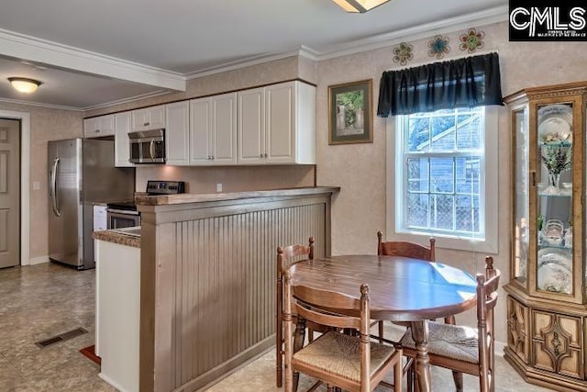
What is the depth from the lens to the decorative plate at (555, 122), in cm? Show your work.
Opposite edges: (562, 104), (562, 141)
Physical span across the view ≈ 23.6 cm
Span in the image = 141 − 104 = 37 px
Focal length ≈ 370 px
Depth = focal length × physical span ÷ span in the image = 370 × 23.6 ÷ 37 = 236.0 cm
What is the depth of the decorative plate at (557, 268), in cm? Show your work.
Opposite edges: (554, 248), (554, 292)
Physical span across the view ≈ 28.8 cm
Span in the image = 292 − 248 = 44 px
Depth = focal length × physical span ÷ span in the image = 370 × 28.8 ÷ 44 = 242.2 cm
